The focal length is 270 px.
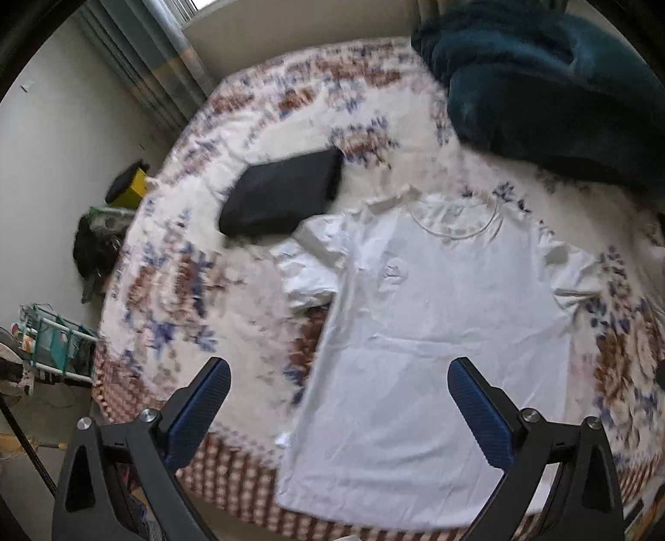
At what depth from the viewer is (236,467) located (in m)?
0.37

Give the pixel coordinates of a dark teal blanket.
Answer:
(551, 96)

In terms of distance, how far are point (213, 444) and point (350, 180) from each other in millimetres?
652

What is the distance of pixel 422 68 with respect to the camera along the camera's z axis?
0.69 metres

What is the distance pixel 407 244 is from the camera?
0.47m

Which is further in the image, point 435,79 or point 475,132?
point 435,79

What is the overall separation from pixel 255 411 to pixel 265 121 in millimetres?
872

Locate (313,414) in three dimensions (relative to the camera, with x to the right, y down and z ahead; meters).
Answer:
(-0.034, 0.248, 0.394)

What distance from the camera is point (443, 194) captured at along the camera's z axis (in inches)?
19.57

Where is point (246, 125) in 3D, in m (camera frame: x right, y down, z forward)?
(-0.315, -0.531, 0.801)

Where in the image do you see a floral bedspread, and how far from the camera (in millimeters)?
(172, 281), 576 millimeters

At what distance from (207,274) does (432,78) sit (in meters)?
0.92

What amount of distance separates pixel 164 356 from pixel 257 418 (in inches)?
11.37

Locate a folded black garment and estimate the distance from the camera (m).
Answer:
(283, 191), 0.532 m

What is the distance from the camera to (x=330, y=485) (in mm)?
323

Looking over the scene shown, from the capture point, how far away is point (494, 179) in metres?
0.48

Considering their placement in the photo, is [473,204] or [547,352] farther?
[473,204]

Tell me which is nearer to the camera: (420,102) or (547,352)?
(547,352)

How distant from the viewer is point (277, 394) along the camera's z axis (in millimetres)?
420

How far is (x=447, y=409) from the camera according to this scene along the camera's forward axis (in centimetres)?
34.2

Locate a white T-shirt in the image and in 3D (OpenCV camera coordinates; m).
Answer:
(425,333), at (0.156, 0.105, 0.400)
